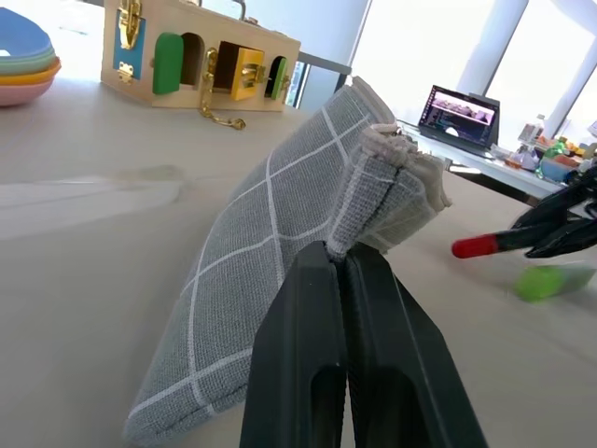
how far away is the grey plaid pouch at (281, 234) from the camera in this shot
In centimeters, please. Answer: 13.3 cm
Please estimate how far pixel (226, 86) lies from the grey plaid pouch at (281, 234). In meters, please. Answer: 0.472 m
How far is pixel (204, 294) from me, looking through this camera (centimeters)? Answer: 12.5 cm
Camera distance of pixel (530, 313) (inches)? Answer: 10.1 in
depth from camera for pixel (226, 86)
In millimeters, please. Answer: 543 mm
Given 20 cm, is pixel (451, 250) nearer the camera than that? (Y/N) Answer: N
